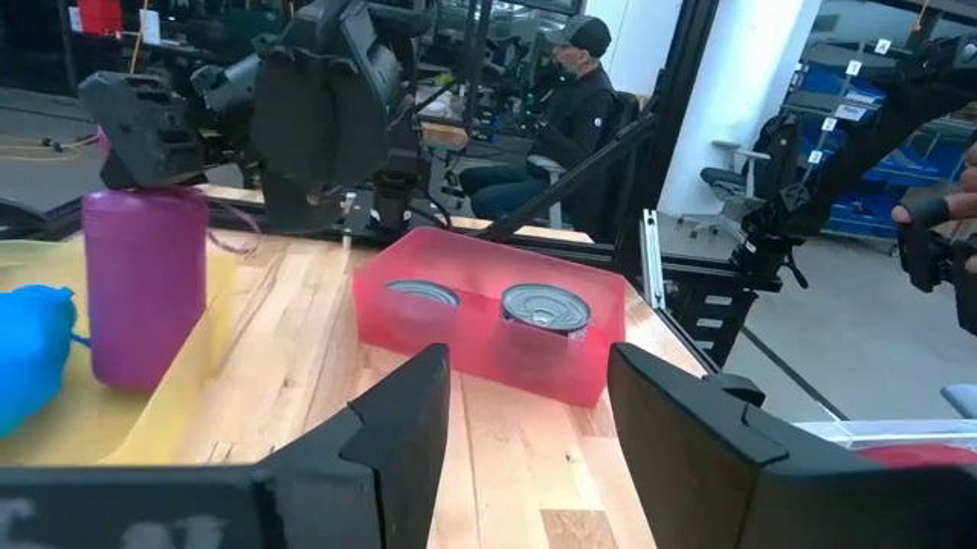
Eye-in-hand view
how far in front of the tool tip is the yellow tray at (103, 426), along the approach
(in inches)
around 7.0 in

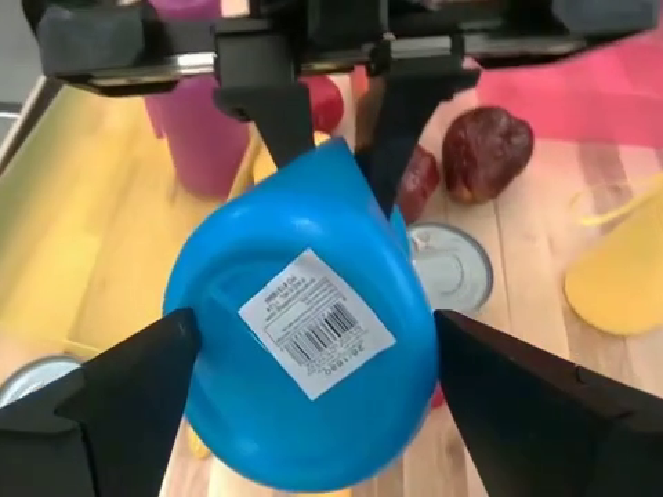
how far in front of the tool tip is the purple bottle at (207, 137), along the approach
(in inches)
around 10.0 in

